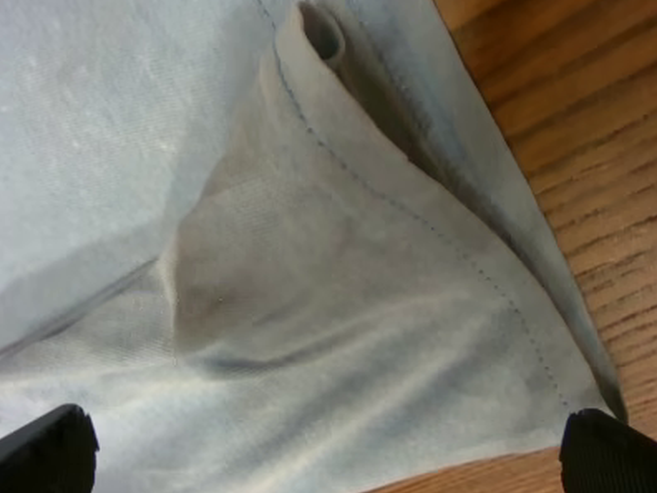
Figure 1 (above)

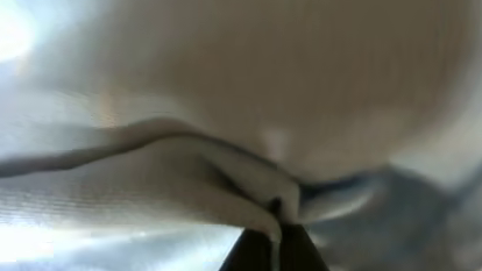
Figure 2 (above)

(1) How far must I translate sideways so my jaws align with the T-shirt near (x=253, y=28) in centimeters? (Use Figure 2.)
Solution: left: 0.5
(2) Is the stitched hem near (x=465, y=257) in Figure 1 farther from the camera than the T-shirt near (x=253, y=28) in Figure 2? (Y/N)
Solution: Y
